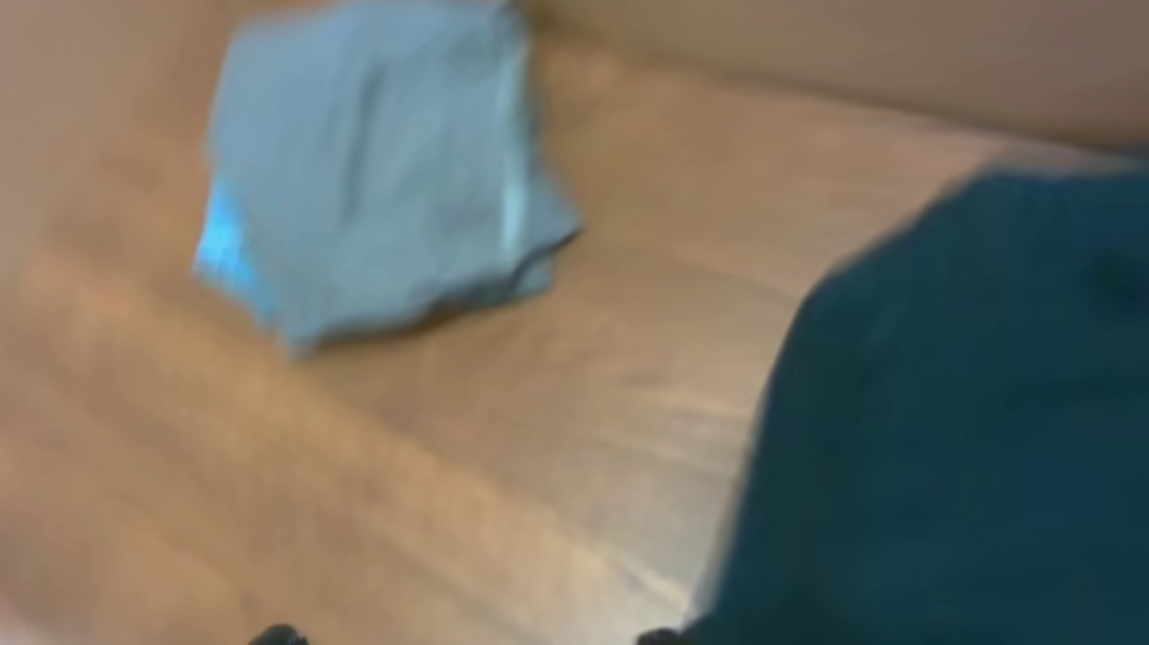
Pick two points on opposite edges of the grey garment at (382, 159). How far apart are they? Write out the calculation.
True size ≈ 23.3 cm
Opposite edges: (238, 199), (532, 119)
Apparent size = √((532 − 238)² + (199 − 119)²) = 305 px
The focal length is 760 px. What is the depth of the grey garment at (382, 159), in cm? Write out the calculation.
Distance from the camera = focal length × true size / apparent size = 760 × 23.3 / 305 = 58.1 cm
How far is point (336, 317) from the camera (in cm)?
56.6
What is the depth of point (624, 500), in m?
0.507
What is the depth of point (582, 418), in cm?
53.7
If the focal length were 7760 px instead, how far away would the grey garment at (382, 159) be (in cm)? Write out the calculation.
Distance from the camera = focal length × true size / apparent size = 7760 × 23.3 / 305 = 592.8 cm
